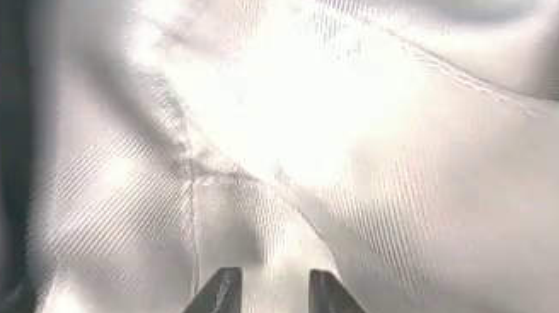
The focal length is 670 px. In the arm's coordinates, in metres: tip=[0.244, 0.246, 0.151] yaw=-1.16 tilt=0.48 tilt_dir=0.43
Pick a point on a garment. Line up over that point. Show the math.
Garment: pixel (457, 45)
Where the gripper would land: (280, 104)
Offset right in the picture ≈ 0.039 m
Offset up in the picture ≈ 0.051 m
Picture right, in the arm's axes = (cos(yaw), sin(yaw)) = (cos(-1.16), sin(-1.16)) = (0.399, -0.917)
Picture up, in the arm's axes = (-sin(yaw), cos(yaw)) = (0.917, 0.399)
Move = offset right · picture right + offset up · picture up = 0.039 · (0.399, -0.917) + 0.051 · (0.917, 0.399) = (0.062, -0.015) m
Goal = tip + move = (0.244, 0.246) + (0.062, -0.015) = (0.306, 0.231) m
Distance to move = √(0.062² + (-0.015)²) = 0.064 m
Lined up before moving (within 0.02 m)? 0.064 ≥ 0.02, so no
